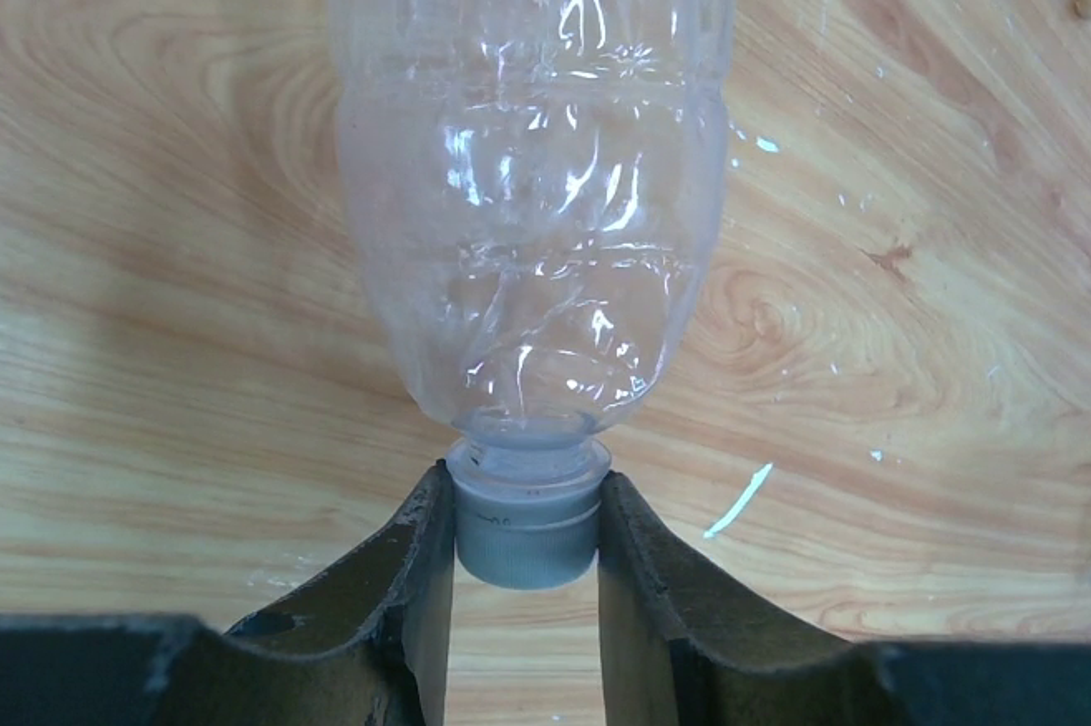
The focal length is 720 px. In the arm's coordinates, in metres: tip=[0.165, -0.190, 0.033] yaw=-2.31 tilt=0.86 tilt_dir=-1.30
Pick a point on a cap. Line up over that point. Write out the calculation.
Cap: pixel (526, 493)
Where the gripper would land: (530, 488)
Offset right in the image ≈ -0.010 m
Offset up in the image ≈ 0.005 m
Image right, in the arm's axes = (cos(yaw), sin(yaw)) = (cos(-2.31), sin(-2.31)) = (-0.674, -0.739)
Image up, in the arm's axes = (-sin(yaw), cos(yaw)) = (0.739, -0.674)
Move = offset right × image right + offset up × image up = -0.010 × (-0.674, -0.739) + 0.005 × (0.739, -0.674) = (0.010, 0.004) m
Goal = tip + move = (0.165, -0.190) + (0.010, 0.004) = (0.175, -0.186) m
Distance to move = √(0.010² + 0.004²) = 0.011 m
Already lined up (within 0.02 m)? 0.011 < 0.02, so yes
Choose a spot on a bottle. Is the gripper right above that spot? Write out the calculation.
Bottle: pixel (536, 116)
Where the gripper would land: (530, 488)
Offset right in the image ≈ -0.013 m
Offset up in the image ≈ 0.068 m
Image right, in the arm's axes = (cos(yaw), sin(yaw)) = (cos(-2.31), sin(-2.31)) = (-0.674, -0.739)
Image up, in the arm's axes = (-sin(yaw), cos(yaw)) = (0.739, -0.674)
Move = offset right × image right + offset up × image up = -0.013 × (-0.674, -0.739) + 0.068 × (0.739, -0.674) = (0.059, -0.036) m
Goal = tip + move = (0.165, -0.190) + (0.059, -0.036) = (0.224, -0.226) m
Distance to move = √(0.059² + (-0.036)²) = 0.069 m
Lined up (within 0.02 m)? 0.069 ≥ 0.02, so no
